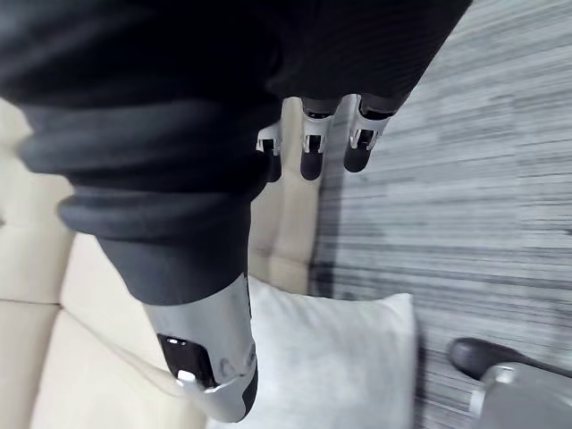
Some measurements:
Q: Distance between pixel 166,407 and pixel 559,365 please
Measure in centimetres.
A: 59.2
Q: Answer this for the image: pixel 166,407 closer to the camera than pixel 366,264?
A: yes
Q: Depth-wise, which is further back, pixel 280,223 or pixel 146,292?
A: pixel 280,223
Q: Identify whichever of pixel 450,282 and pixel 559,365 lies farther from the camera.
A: pixel 450,282
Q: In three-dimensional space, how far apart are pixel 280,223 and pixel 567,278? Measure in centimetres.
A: 49.2
